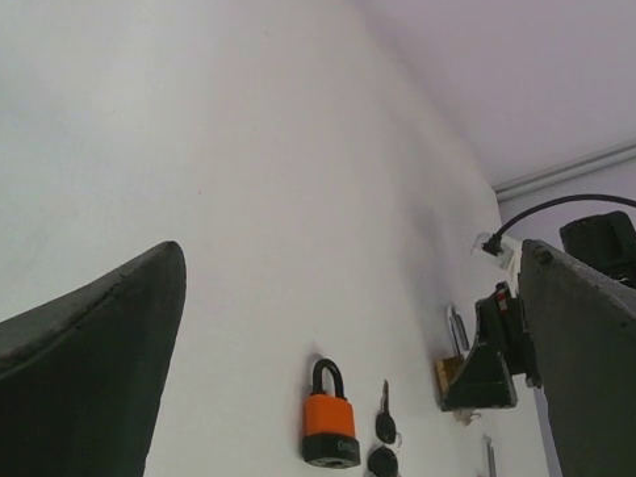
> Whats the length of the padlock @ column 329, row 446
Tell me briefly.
Estimated 6.8 cm.
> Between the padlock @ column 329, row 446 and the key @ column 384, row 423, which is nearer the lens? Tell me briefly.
The padlock is nearer.
